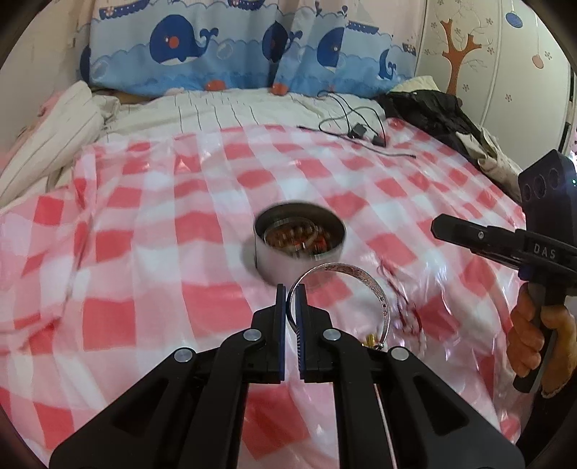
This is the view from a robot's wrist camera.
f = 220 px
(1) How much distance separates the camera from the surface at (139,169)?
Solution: 33.8 centimeters
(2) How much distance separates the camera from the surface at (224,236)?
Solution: 25.6 centimeters
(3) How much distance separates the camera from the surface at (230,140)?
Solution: 44.4 centimeters
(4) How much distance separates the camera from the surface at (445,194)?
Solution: 41.9 centimeters
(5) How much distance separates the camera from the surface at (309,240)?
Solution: 24.4 centimeters
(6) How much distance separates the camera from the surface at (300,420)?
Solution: 12.1 centimeters
